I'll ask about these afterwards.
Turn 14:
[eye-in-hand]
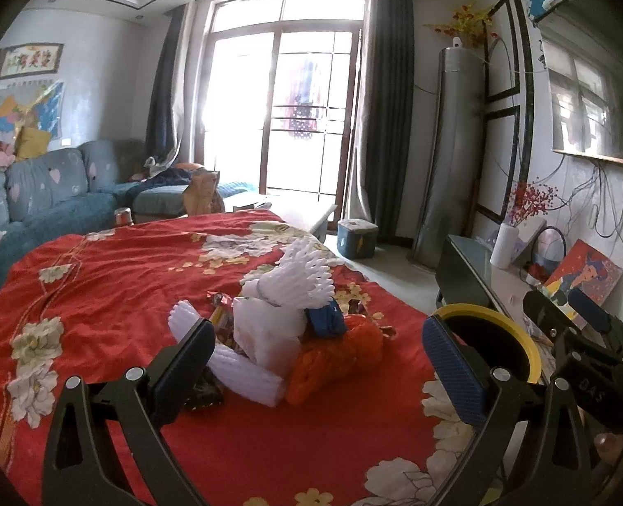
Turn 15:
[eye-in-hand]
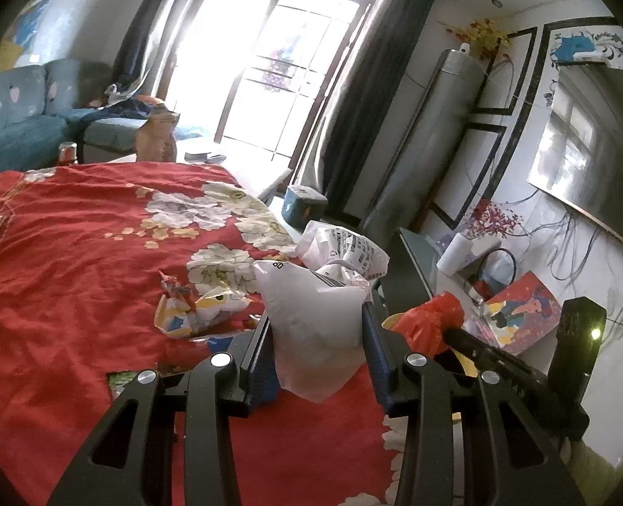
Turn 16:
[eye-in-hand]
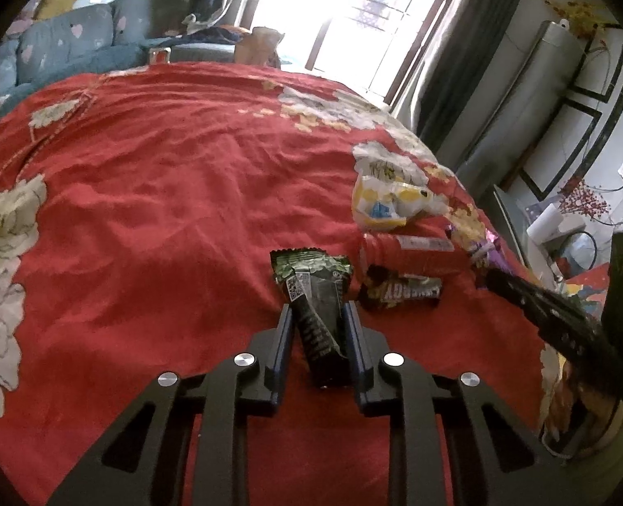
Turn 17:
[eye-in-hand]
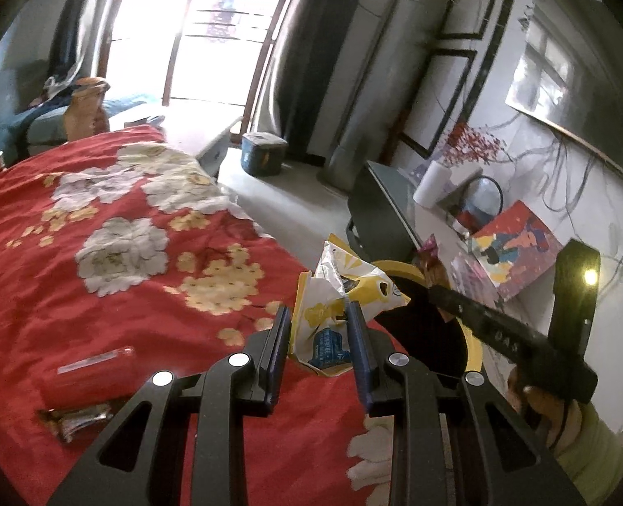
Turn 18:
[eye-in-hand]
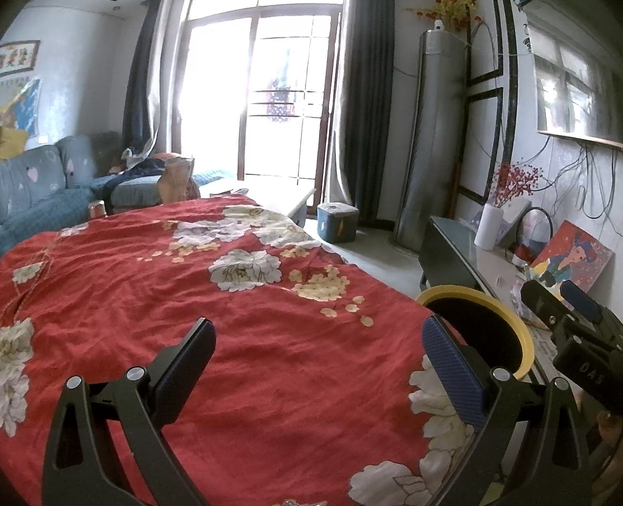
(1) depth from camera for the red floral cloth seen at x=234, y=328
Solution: 0.27 metres
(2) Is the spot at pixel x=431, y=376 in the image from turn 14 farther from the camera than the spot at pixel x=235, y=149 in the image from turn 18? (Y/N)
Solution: N
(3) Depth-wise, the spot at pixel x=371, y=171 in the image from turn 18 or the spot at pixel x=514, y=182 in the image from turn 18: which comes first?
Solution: The spot at pixel x=514, y=182 in the image from turn 18
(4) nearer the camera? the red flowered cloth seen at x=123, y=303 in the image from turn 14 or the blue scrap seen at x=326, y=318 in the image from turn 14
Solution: The blue scrap
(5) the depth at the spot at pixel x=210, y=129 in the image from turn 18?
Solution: 2.25 metres
